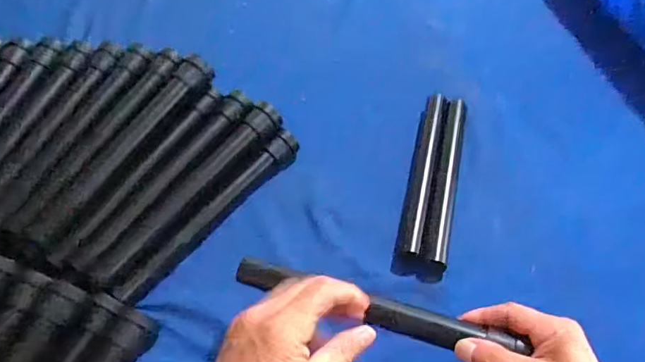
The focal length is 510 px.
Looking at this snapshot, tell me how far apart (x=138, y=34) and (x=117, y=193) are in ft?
1.185

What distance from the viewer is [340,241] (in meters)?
0.531

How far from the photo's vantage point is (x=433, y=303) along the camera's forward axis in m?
0.471

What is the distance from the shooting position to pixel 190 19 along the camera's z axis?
0.792m

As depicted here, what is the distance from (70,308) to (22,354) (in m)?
0.049

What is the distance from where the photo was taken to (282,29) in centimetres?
76.9

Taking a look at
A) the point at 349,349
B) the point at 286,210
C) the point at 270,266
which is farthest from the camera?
the point at 286,210

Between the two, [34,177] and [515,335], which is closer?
[515,335]

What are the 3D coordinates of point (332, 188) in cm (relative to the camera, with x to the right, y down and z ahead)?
(1.2, 0.9, 57.7)

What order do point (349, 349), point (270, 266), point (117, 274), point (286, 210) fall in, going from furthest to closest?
point (286, 210), point (117, 274), point (270, 266), point (349, 349)

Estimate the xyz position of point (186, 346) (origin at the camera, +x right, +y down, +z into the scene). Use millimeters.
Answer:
(-125, 154, 487)

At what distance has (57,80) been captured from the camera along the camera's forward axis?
607 mm

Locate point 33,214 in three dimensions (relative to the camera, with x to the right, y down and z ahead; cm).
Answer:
(-26.9, 3.3, 51.9)

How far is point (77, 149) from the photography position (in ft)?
1.832

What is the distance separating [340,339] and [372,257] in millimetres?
175

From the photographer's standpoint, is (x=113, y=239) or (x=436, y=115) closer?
(x=113, y=239)

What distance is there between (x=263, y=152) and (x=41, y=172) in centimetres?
21.6

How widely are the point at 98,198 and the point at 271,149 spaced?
179 millimetres

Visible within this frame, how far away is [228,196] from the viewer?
56.4 cm

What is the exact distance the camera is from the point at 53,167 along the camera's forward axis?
0.548 metres

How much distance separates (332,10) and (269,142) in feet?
0.952

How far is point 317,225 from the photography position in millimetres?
547

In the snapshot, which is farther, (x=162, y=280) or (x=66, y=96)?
(x=66, y=96)
